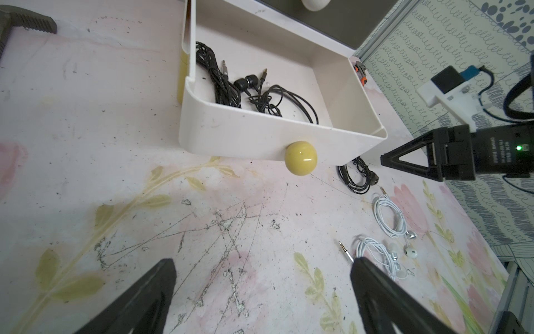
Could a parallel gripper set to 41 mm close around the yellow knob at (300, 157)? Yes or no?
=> Yes
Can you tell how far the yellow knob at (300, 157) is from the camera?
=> 6.2 in
